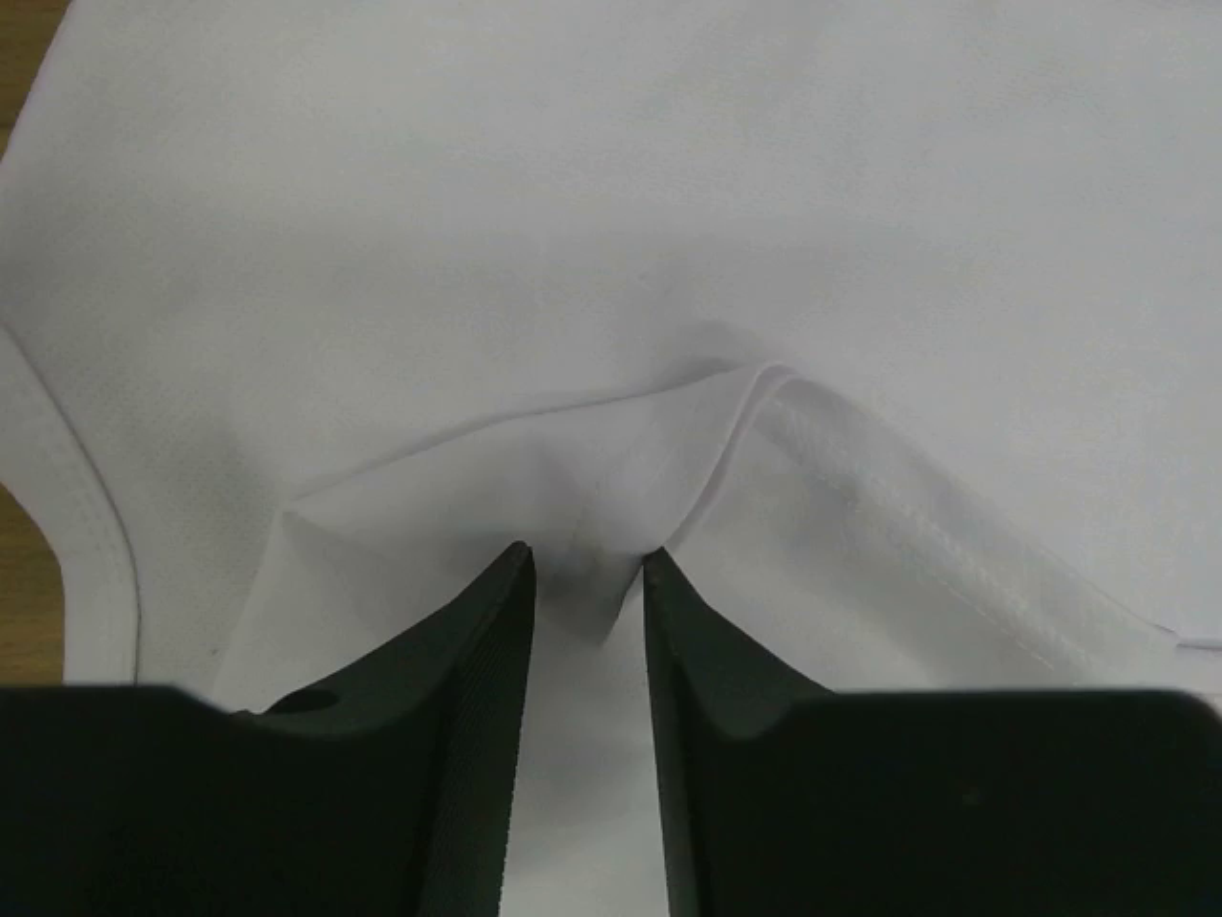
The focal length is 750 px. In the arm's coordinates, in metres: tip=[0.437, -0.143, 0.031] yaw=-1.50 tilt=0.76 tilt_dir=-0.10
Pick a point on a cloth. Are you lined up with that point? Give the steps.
Cloth: pixel (669, 230)
Where the gripper would land if lowered straight down: (577, 547)
Gap right in the picture: about 0.020 m
Gap up in the picture: about 0.067 m
Picture right, in the arm's axes = (cos(yaw), sin(yaw)) = (cos(-1.50), sin(-1.50)) = (0.071, -0.997)
Picture up, in the arm's axes = (-sin(yaw), cos(yaw)) = (0.997, 0.071)
Move = gap right * picture right + gap up * picture up = 0.020 * (0.071, -0.997) + 0.067 * (0.997, 0.071) = (0.068, -0.015) m
Goal = tip + move = (0.437, -0.143) + (0.068, -0.015) = (0.505, -0.158) m
Distance to move = sqrt(0.068^2 + (-0.015)^2) = 0.070 m
Lined up (within 0.02 m)? 0.070 >= 0.02, so no
